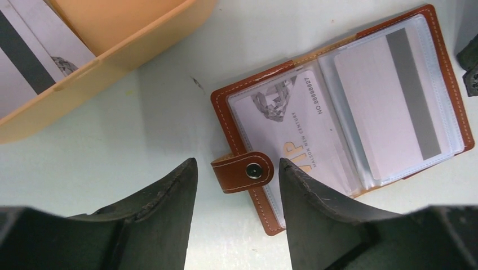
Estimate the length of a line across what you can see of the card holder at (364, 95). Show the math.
Real size ≈ 17.2 cm
Opposite edges: (216, 174), (454, 76)
Apparent size = √((454 − 216)² + (174 − 76)²) = 257 px
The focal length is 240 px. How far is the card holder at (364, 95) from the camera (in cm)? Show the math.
Distance = focal length × real size / apparent size = 240 × 17.2 / 257 = 16.1 cm
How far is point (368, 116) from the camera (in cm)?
15.6
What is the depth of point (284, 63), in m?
0.16
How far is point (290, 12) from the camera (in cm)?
15.3
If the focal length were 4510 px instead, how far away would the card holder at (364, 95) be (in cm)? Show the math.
Distance = focal length × real size / apparent size = 4510 × 17.2 / 257 = 301.8 cm
